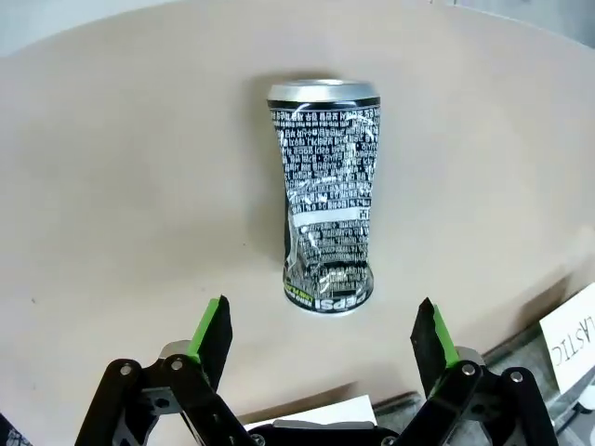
[request] I'd like to know which is nearer the camera: the point at column 206, row 77 or the point at column 260, row 233.
[reply] point at column 206, row 77
[request] what is distance of the point at column 180, row 112 to the camera
Measure in cm. Leave out the unit.
[reply] 14.0
[request] Depth of the point at column 284, row 37 from the viewer in cm? Leave out the unit.
[reply] 14.1
[request] Is the point at column 213, row 406 or the point at column 135, row 157 the nearer one?
[reply] point at column 213, row 406
